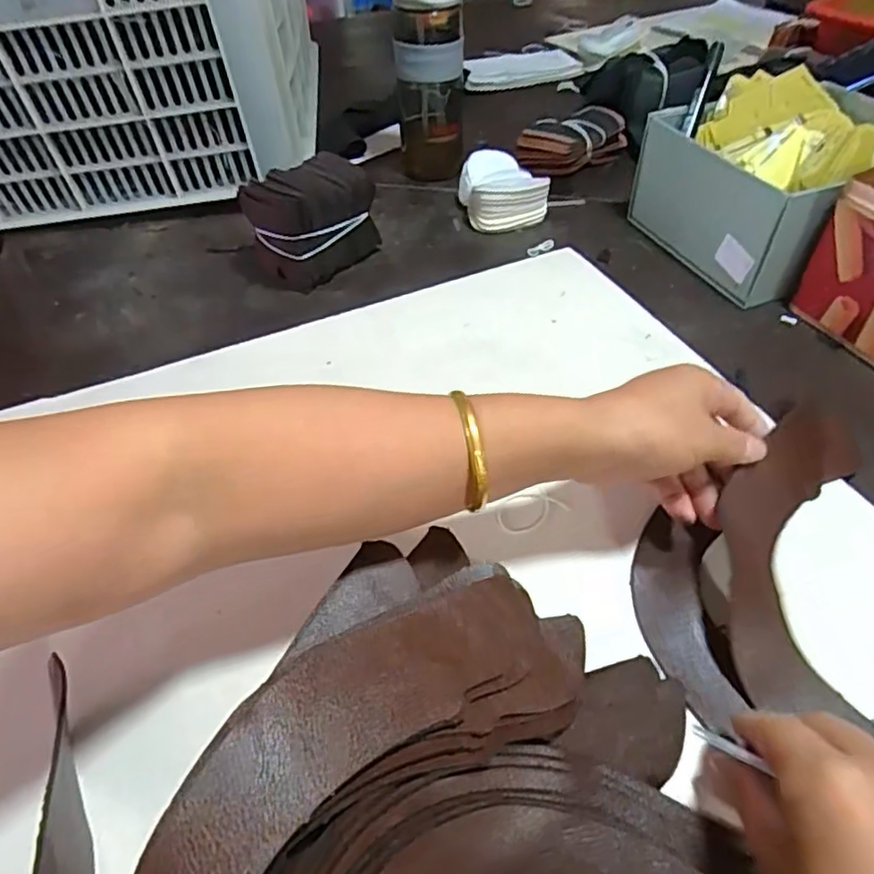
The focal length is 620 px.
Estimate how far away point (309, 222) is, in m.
0.573
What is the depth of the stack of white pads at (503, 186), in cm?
69.2
